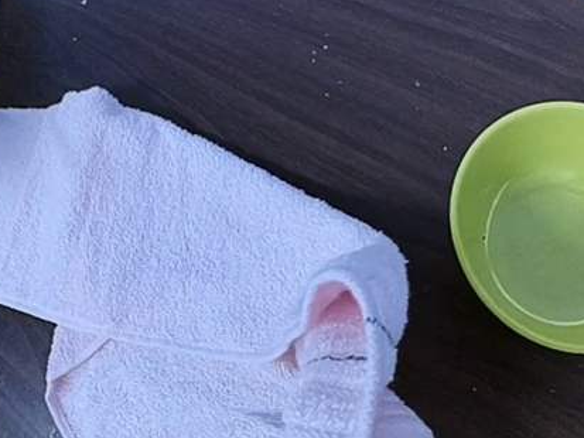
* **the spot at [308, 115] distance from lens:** 28.6 cm
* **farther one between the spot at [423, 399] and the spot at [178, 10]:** The spot at [178, 10]
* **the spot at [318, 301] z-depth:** 11.3 cm
